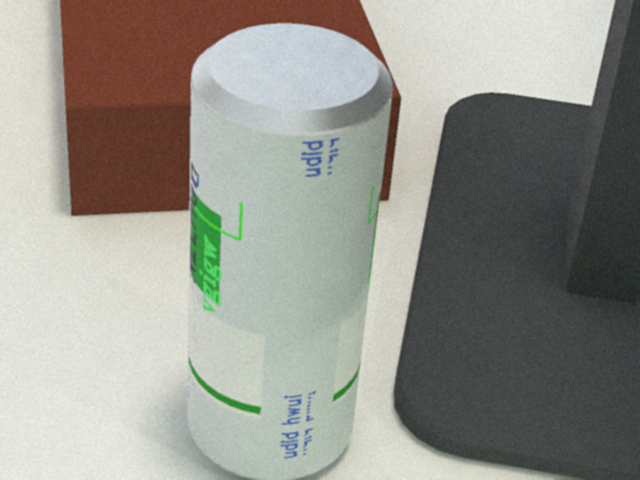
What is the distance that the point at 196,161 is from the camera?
1.161ft

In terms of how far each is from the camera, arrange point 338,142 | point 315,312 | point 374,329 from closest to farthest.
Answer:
point 338,142 → point 315,312 → point 374,329

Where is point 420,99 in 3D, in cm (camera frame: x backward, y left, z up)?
(-60.0, -4.5, 6.3)

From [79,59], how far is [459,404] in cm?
20.0

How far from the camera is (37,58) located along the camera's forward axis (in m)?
0.605

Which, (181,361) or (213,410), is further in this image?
(181,361)

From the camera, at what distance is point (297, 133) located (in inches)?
12.99

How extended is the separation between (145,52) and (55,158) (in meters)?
0.062

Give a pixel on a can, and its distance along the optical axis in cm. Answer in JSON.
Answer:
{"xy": [281, 244], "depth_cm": 35.1}

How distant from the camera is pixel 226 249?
35.8 cm

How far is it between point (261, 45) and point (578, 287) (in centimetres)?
17.7

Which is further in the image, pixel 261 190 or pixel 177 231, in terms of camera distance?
pixel 177 231

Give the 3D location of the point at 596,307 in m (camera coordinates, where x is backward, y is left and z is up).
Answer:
(-0.474, -0.098, -0.024)

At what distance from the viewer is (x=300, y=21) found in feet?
1.791

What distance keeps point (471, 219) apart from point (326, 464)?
0.454 ft

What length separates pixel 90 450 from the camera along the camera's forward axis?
41.6cm

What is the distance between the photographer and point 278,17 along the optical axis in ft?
1.796

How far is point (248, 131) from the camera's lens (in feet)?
1.090
